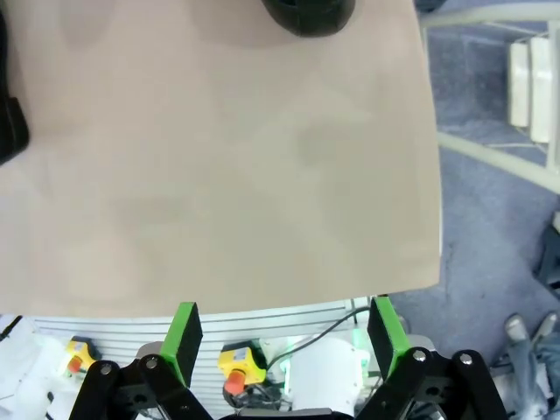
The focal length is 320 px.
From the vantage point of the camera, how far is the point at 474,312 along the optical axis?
146.8 centimetres

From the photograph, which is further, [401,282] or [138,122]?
[401,282]

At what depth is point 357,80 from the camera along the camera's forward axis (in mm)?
266

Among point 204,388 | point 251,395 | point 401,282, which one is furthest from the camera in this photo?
point 204,388

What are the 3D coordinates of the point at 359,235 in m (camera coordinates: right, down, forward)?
(0.087, 0.021, 0.338)

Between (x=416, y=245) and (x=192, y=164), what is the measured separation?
262 millimetres

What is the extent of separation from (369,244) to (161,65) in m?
0.291

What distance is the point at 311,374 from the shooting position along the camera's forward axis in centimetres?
52.6

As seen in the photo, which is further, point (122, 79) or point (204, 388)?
point (204, 388)

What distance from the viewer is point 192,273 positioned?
1.267 ft

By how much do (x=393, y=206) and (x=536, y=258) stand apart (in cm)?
159.9

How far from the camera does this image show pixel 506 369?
1.636 metres

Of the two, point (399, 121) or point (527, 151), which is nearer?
point (399, 121)

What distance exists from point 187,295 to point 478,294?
1.574 metres

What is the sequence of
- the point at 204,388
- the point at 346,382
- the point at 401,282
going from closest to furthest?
the point at 401,282 → the point at 346,382 → the point at 204,388

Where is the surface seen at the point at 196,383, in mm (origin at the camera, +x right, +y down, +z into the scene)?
(-223, 447, 746)

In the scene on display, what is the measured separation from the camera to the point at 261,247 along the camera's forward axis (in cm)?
35.7

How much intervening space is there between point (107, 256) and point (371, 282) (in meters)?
0.352

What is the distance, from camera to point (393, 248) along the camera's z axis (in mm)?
341

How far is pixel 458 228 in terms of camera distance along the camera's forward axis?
1263mm

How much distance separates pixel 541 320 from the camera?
146.7cm

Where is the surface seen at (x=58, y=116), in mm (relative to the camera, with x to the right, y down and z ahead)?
(-271, -122, 307)

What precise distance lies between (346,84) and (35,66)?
0.372m
